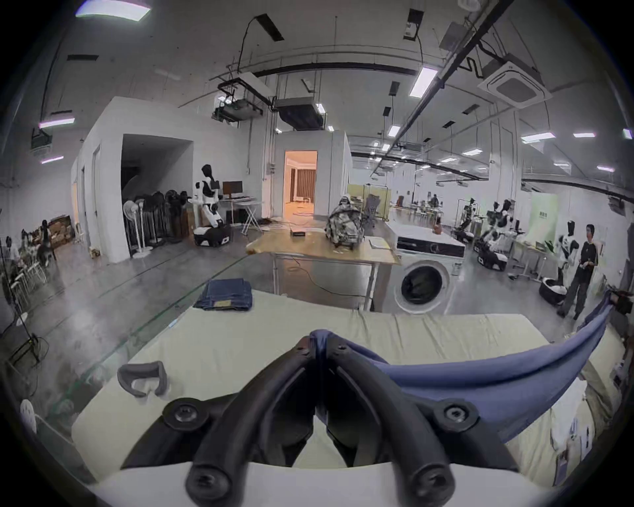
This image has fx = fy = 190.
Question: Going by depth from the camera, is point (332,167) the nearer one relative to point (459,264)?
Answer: No

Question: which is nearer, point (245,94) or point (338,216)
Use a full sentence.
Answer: Looking at point (245,94) and point (338,216), the camera sits closer to point (338,216).

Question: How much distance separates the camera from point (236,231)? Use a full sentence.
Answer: The camera is separated from point (236,231) by 4.35 m.

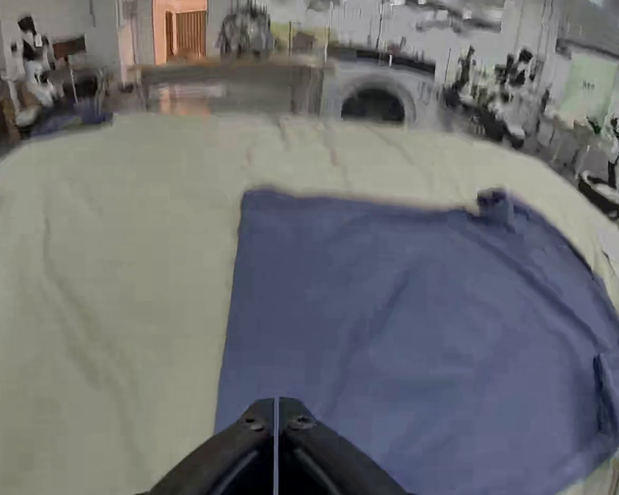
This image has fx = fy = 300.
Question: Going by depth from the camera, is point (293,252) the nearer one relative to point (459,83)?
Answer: Yes

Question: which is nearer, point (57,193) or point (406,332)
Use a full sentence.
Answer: Looking at point (57,193) and point (406,332), the camera sits closer to point (406,332).

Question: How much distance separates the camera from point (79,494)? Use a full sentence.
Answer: The camera is separated from point (79,494) by 0.12 m.

